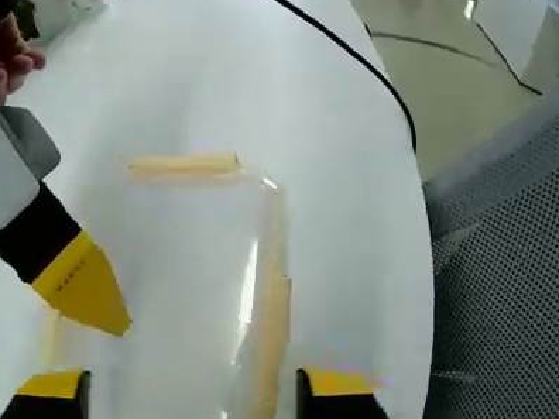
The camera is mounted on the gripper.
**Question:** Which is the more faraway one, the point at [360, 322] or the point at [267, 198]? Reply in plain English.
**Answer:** It would be the point at [267, 198].

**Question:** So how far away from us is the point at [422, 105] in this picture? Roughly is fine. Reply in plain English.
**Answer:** Close to 1309 mm.

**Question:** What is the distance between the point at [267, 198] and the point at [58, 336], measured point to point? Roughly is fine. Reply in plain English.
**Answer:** Best guess: 203 mm.

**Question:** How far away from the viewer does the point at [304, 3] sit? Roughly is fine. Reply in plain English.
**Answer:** I'd say 360 mm.

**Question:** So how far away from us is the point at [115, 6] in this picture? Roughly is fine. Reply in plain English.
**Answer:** Close to 416 mm.

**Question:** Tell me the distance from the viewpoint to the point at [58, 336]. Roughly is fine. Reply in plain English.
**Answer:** 174 mm from the camera.

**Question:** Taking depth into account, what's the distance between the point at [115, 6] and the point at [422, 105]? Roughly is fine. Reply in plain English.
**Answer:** I'd say 1363 mm.

